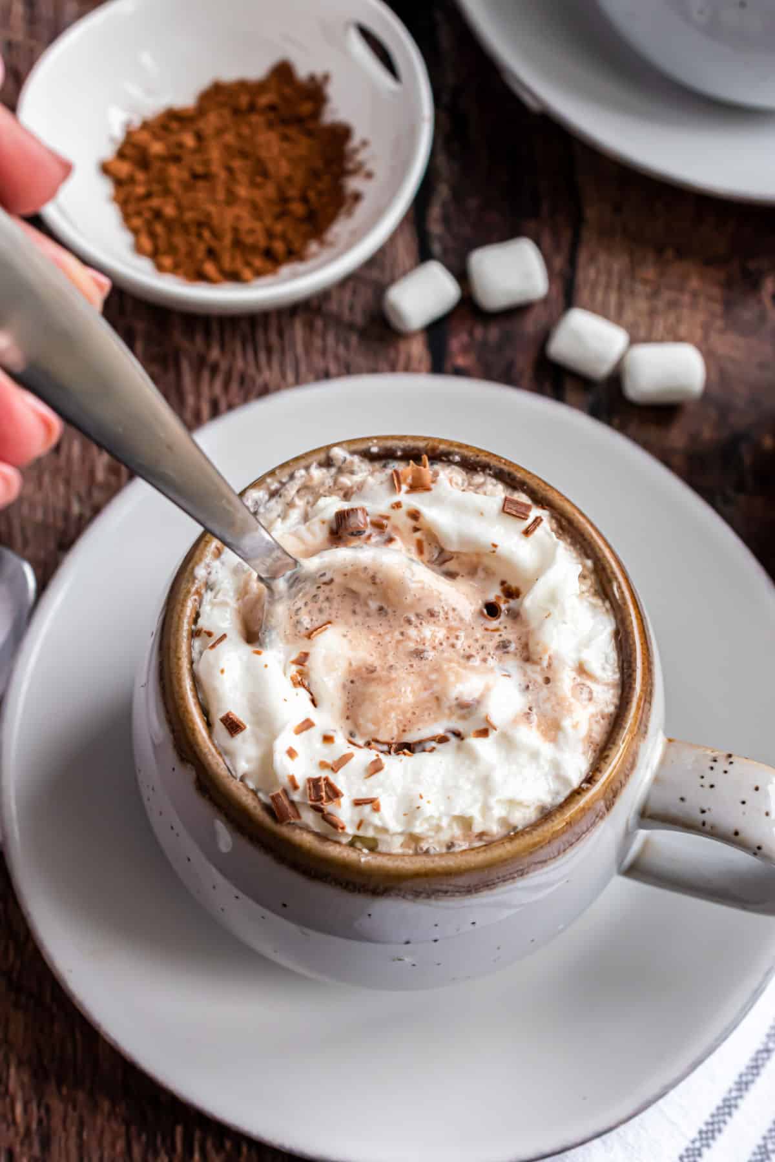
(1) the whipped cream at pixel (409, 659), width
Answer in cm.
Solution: 7.0 centimetres.
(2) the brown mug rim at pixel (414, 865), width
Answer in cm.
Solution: 7.7 centimetres.
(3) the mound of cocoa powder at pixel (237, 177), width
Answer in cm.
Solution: 5.6 centimetres.
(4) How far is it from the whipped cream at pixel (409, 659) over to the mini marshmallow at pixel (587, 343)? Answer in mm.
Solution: 131 millimetres.
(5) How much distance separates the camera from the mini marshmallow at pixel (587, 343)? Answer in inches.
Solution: 16.0 inches.
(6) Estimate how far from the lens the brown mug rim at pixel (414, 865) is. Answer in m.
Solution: 0.282 metres.
